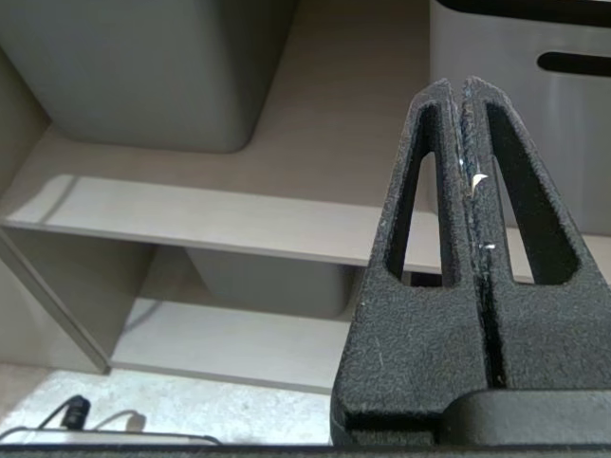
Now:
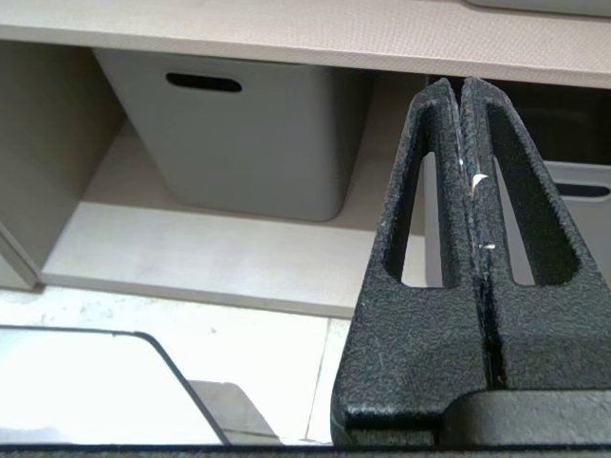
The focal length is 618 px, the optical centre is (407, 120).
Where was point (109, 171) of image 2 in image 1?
[158, 276]
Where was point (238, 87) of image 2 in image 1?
hidden
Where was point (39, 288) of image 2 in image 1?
[107, 372]
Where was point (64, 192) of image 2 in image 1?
[123, 292]
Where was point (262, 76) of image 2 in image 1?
hidden
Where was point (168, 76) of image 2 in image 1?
hidden
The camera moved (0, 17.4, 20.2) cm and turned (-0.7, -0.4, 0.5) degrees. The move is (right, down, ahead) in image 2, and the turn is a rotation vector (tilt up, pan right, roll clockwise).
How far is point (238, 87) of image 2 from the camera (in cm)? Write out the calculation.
In image 1: hidden, so can't triangulate
Depth ~ 59.9 cm
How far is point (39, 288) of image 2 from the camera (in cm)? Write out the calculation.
In image 1: (107, 372)
Lens distortion: small
Without the rotation = (107, 372) rotated by (0.7, 0.4, -0.5) degrees = (116, 365)
Shift in x = 116 - 39 = 77 px
Pixels from centre = 116 - 407 = -291 px
Depth = (focal length * move right - pixels from centre * move ahead) / shift = (618 * 0 - (-291) * 20.2) / 77 = (0 - (-5878.2)) / 77 = 5878.2 / 77 = 76.3 cm
